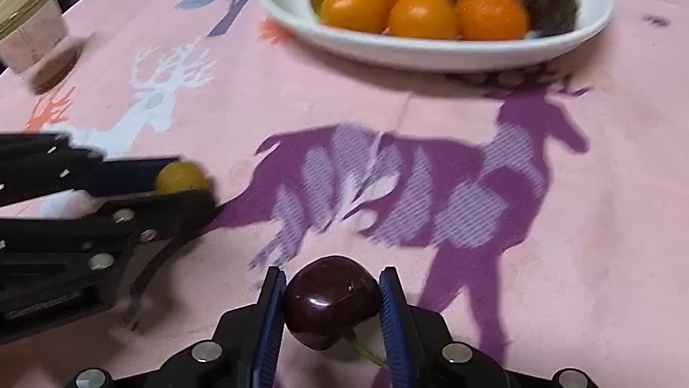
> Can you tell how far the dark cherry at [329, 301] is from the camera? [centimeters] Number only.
10.2
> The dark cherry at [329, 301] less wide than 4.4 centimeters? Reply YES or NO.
YES
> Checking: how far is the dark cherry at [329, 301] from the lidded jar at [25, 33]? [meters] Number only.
0.363
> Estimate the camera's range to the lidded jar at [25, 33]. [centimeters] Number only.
25.8
